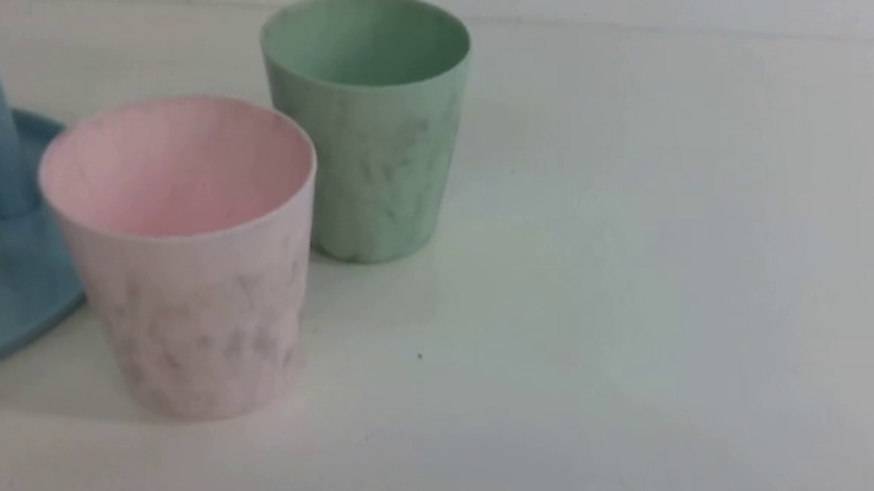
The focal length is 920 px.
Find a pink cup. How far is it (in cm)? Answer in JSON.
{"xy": [187, 248], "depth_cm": 25.0}
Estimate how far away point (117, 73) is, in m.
0.490
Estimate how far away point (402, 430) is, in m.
0.319
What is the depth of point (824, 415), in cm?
34.2
